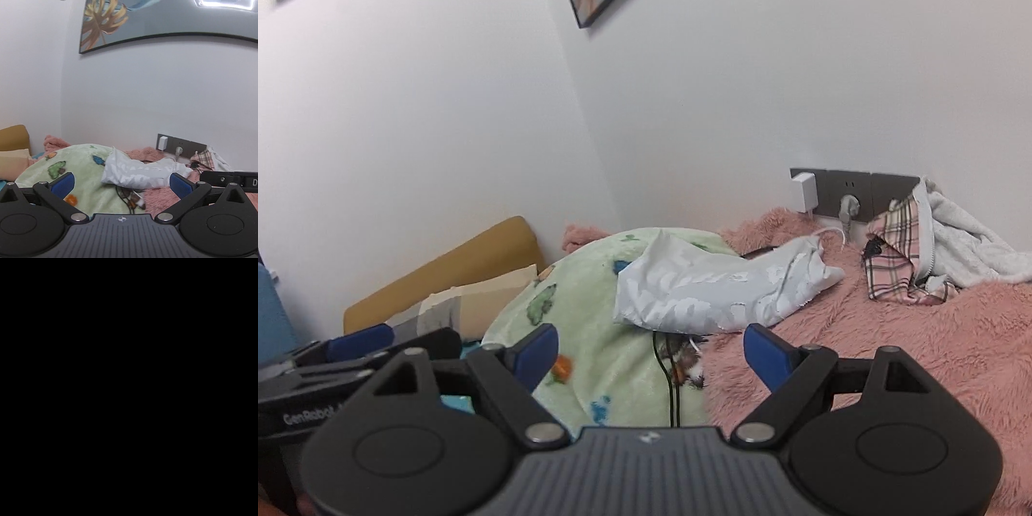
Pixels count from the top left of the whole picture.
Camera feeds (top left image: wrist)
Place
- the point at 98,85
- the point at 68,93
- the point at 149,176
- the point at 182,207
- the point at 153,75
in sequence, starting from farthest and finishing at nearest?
the point at 68,93, the point at 98,85, the point at 153,75, the point at 149,176, the point at 182,207

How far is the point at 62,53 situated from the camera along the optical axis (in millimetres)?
1117

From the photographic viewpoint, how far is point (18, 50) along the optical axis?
80.8 cm

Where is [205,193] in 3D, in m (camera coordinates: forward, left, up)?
(0.074, -0.047, -0.039)

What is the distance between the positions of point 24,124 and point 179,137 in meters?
1.15

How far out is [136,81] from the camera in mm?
761

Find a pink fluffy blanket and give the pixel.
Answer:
(160, 194)

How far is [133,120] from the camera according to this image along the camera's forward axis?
2.683ft

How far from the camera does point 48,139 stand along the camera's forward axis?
88.0 cm

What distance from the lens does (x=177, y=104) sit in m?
0.66

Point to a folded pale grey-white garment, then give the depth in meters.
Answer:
(141, 173), 0.444 meters

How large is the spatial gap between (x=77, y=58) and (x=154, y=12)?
0.69 meters

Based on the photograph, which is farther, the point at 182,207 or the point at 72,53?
the point at 72,53

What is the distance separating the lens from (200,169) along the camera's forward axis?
1.486 feet

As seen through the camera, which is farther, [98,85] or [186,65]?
[98,85]

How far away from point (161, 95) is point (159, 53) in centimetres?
22.1

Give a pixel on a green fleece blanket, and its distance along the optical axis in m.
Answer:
(81, 168), 0.488 m

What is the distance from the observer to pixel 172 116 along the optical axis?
0.69 meters

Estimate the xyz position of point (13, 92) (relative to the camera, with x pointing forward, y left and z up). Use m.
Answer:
(0.870, 0.903, 0.297)

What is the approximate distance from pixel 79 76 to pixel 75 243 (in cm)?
112.6
